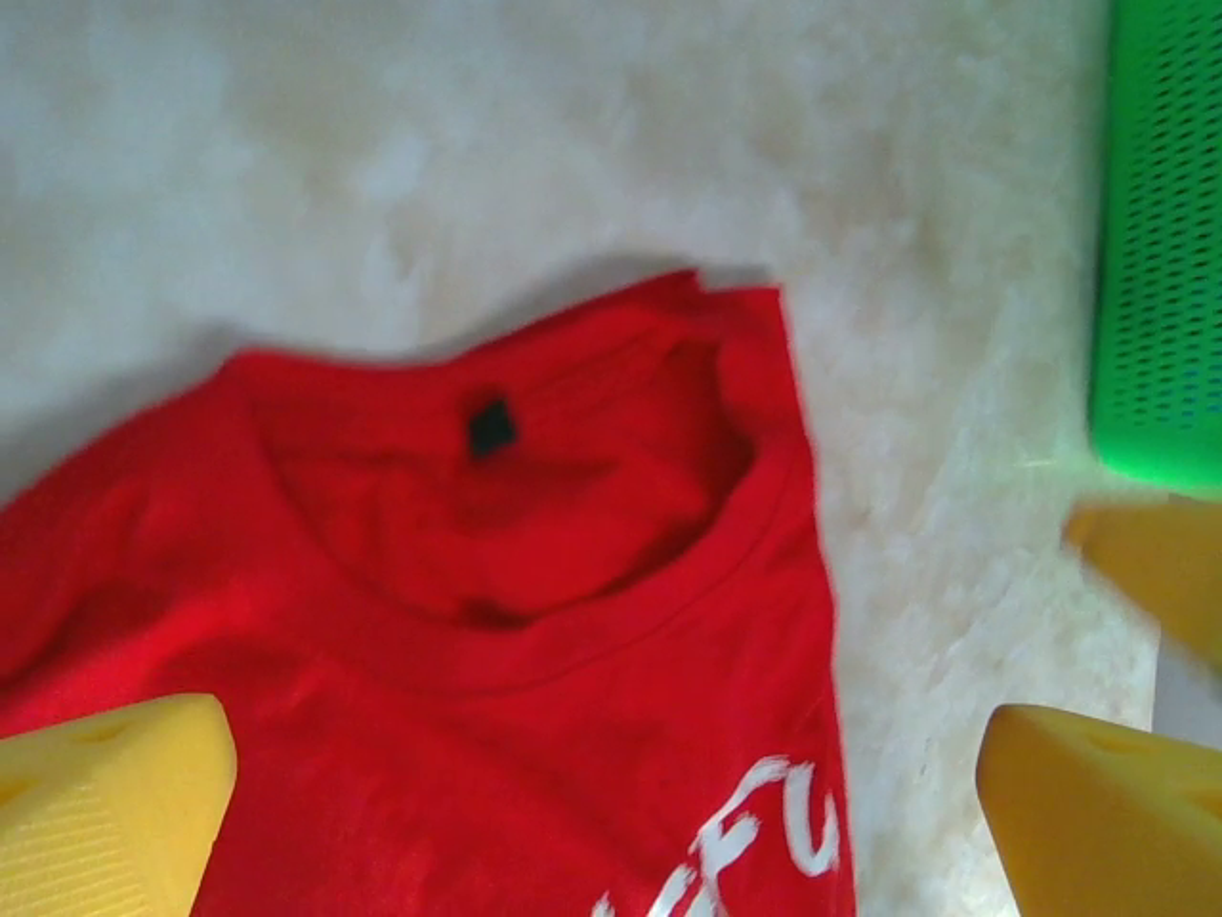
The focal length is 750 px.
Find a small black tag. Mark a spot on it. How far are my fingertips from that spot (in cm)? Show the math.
Where the fingertips would meet: at (604, 739), depth: about 9.4 cm
Small black tag: at (489, 430), depth: about 21.4 cm
Forward = object depth - fingertip depth = 21.4 - 9.4 = 12.0 cm
Right of the fingertips: about -3.2 cm
Down from the fingertips: about -4.4 cm
Distance = sqrt(forward^2 + right^2 + down^2) = sqrt(12.0^2 + (-3.2)^2 + (-4.4)^2) = 13.2 cm
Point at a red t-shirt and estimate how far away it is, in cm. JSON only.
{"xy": [499, 597], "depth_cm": 22.0}
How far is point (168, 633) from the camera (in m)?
0.17
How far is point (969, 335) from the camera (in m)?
0.38
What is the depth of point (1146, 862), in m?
0.07
